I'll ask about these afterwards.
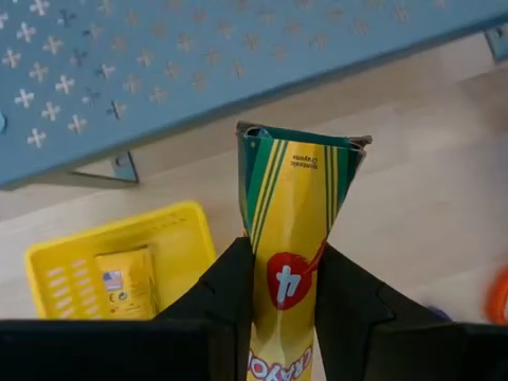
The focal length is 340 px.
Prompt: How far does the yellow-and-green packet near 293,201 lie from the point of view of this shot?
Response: 7.9 cm

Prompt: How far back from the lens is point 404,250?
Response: 29.7 cm

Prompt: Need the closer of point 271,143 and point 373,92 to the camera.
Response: Point 271,143

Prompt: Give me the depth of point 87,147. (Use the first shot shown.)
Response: 13.5 cm

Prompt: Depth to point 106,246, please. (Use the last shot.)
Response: 24.3 cm

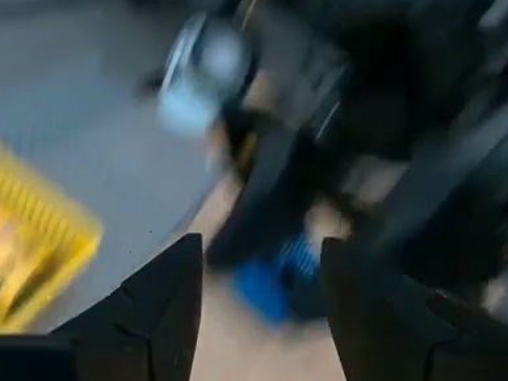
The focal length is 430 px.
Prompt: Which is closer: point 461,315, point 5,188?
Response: Point 461,315

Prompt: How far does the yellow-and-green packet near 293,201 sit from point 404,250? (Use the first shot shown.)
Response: 25.3 cm

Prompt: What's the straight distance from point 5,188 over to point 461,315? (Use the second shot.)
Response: 31.1 cm

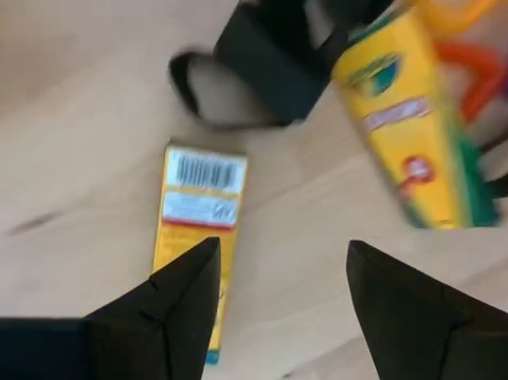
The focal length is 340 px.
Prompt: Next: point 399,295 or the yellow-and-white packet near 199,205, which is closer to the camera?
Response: Point 399,295

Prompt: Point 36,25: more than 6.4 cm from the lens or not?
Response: Yes

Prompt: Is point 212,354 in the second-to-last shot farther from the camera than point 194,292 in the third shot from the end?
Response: Yes

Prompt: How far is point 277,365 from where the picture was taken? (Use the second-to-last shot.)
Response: 53.1 cm

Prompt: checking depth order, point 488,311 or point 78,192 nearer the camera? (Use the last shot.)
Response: Point 488,311

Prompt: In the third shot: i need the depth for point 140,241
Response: 18.9 cm

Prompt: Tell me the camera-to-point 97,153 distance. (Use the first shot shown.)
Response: 13.7 cm

